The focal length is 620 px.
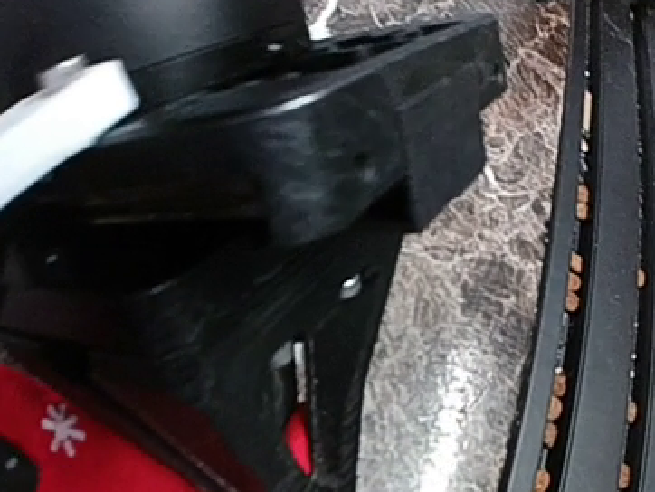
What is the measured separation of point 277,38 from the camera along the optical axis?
0.082 m

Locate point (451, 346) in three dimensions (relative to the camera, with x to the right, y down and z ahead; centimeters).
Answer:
(3.8, 3.0, 18.4)

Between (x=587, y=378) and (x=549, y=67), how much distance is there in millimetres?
157

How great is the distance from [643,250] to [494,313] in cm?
8.6

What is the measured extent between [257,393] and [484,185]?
15.8cm

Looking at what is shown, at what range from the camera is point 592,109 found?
0.270 metres

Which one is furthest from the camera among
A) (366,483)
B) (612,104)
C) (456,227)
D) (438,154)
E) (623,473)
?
(612,104)

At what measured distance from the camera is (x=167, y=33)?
0.227 ft

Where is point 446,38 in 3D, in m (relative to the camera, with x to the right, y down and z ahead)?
(0.014, -0.026, 0.073)

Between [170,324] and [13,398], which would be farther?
[13,398]

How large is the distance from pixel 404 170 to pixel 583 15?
31.2 cm

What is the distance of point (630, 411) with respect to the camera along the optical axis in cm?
18.8

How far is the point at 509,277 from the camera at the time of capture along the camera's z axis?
0.203 metres

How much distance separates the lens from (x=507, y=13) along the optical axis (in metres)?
0.296

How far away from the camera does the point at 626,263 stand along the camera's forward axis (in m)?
0.219

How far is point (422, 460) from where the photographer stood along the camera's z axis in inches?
6.41

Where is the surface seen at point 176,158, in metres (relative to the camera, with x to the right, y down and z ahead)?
(-0.014, -0.008, 0.055)

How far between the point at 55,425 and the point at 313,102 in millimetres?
115

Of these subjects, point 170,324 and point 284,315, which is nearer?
point 170,324

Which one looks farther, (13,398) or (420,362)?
(420,362)

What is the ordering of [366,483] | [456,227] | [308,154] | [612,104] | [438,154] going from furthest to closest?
[612,104], [456,227], [366,483], [438,154], [308,154]

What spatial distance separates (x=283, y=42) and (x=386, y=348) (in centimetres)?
11.6

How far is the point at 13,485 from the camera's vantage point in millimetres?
63
